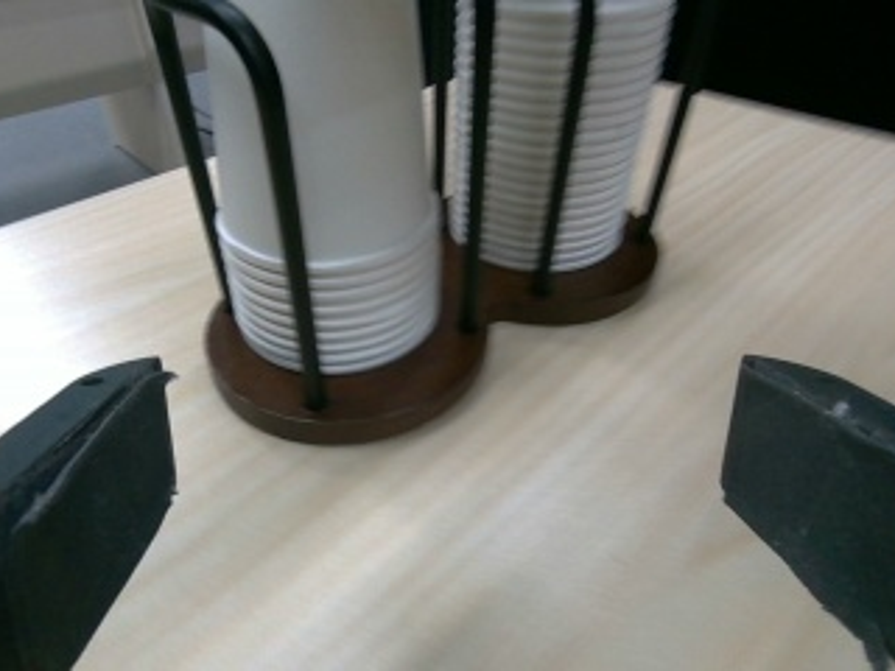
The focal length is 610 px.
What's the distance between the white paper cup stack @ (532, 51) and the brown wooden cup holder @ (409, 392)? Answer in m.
Just about 0.118 m.
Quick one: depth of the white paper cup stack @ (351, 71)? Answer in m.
It's roughly 0.152 m from the lens.
